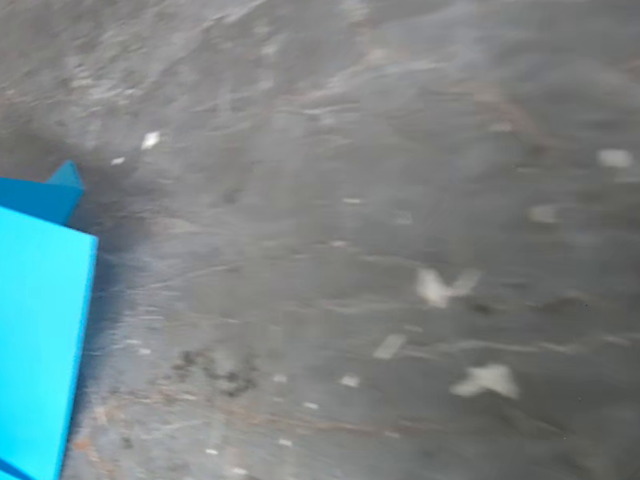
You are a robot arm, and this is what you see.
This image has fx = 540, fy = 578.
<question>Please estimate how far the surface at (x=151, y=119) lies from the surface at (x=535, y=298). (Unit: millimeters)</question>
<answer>roughly 135 millimeters</answer>
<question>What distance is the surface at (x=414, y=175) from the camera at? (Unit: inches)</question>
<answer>I'd estimate 6.6 inches.</answer>
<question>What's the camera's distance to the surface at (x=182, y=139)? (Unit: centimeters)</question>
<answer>19.8 centimeters from the camera.</answer>
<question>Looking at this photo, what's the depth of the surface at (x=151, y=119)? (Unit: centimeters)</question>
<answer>The camera is 20.6 centimeters from the surface at (x=151, y=119).</answer>
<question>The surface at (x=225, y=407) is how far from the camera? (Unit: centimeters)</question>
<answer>16.7 centimeters, roughly.</answer>
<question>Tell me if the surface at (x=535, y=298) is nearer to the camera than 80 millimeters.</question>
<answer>No</answer>
